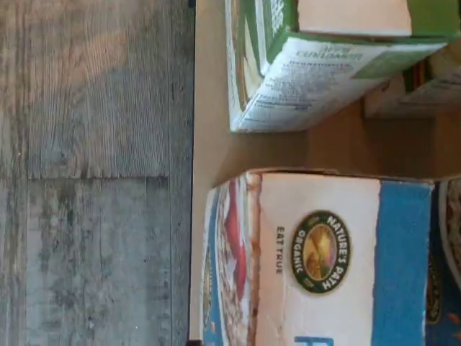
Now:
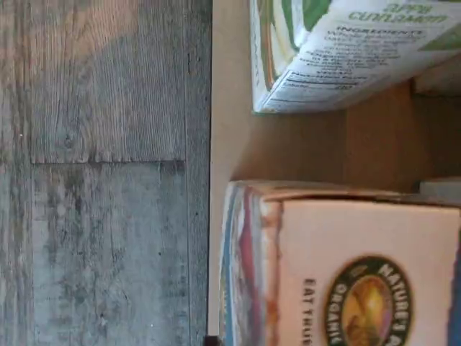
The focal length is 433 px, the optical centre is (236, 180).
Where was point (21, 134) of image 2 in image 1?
[20, 152]
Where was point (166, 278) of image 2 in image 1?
[150, 283]
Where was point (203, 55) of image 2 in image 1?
[185, 85]
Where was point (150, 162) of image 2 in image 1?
[137, 178]
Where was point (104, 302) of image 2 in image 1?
[92, 306]
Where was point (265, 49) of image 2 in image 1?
[239, 78]
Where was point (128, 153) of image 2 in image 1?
[117, 169]
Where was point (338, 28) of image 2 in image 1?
[290, 62]
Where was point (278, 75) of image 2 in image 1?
[250, 98]
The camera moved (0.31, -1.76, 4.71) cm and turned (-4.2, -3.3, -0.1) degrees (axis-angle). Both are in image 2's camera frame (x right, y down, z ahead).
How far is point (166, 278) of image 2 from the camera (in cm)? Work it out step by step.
In image 1: (150, 283)
Lens distortion: small
Without the rotation = (150, 283) rotated by (4.2, 3.3, 0.1) degrees = (177, 249)
Shift in y = 249 - 278 = -29 px
Pixels from centre = 249 - 180 = 69 px
Depth = (focal length × move down - pixels from centre × move ahead) / shift = (433 × (-1.76) - 69 × 4.71) / (-29) = (-762.08 - 324.99) / (-29) = -1087.07 / (-29) = 37.5 cm
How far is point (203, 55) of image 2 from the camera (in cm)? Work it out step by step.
In image 1: (185, 85)
Lens distortion: small
Without the rotation = (185, 85) rotated by (4.2, 3.3, 0.1) degrees = (210, 52)
Shift in x = 210 - 203 = 7 px, too small to triangulate
Depth ≈ 37.7 cm
